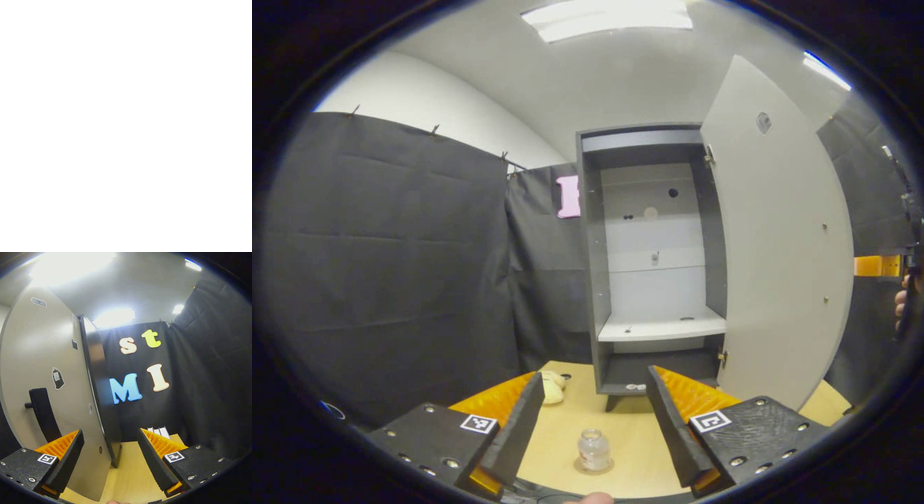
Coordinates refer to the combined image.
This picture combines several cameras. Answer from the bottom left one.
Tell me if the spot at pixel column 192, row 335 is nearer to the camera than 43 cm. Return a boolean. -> false
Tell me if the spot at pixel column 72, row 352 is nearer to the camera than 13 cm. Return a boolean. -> false
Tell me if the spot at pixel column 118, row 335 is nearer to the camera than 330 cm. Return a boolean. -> true
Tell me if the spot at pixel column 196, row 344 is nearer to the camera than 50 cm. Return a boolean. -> false
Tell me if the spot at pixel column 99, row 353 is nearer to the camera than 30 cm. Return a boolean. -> false
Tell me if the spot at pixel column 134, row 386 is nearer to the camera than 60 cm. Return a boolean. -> false
